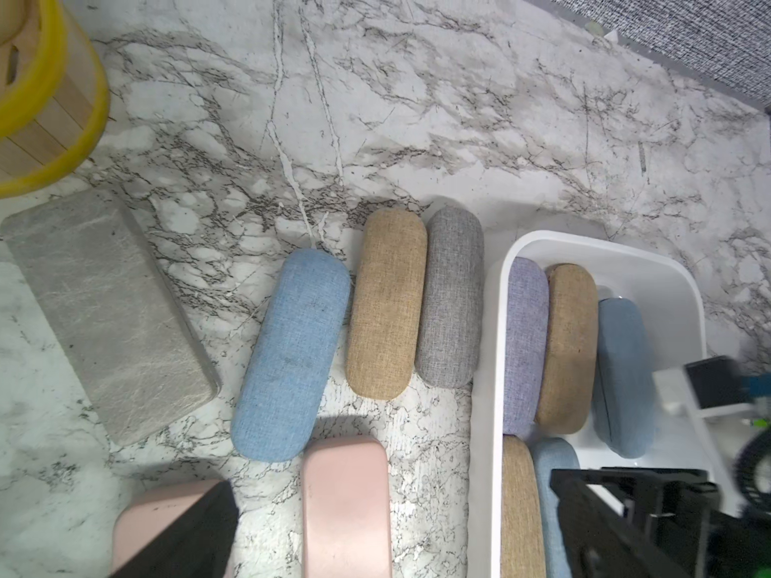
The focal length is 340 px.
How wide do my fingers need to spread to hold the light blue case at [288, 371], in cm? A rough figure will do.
Approx. 6 centimetres.
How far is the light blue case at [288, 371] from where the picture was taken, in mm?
Approx. 252 millimetres.
